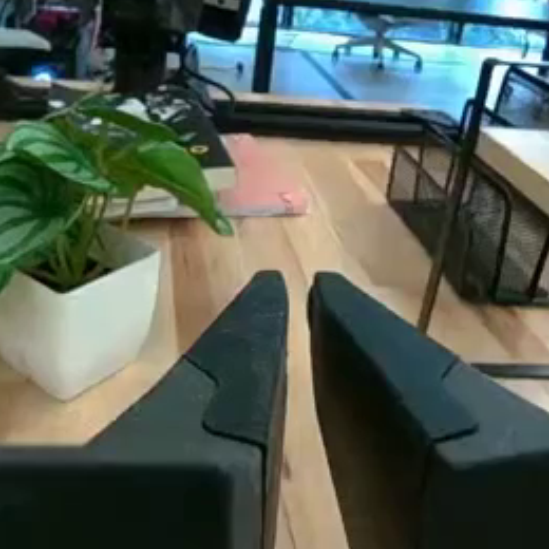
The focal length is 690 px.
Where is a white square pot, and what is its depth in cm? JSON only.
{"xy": [70, 336], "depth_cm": 32.6}
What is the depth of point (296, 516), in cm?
29.2
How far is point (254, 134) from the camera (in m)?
0.801
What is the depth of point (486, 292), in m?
0.473
